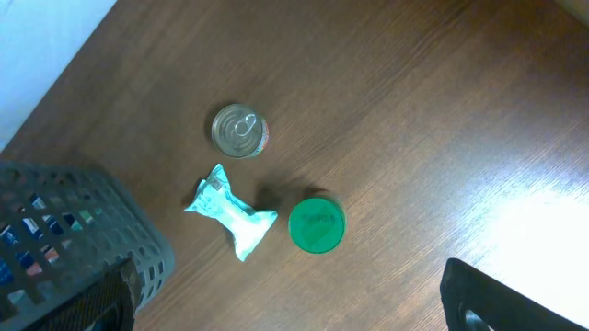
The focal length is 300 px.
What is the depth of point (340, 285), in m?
0.425
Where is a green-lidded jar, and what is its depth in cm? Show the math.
Position in the image: (317, 215)
Edge pixels: (317, 195), (317, 253)
Span in pixels = 253 - 195 = 58 px
Real span ≈ 6.7 cm
Distance from the camera = focal length × real span / span in pixels = 300 × 6.7 / 58 = 34.7 cm
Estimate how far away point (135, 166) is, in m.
0.485
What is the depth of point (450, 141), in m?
0.393
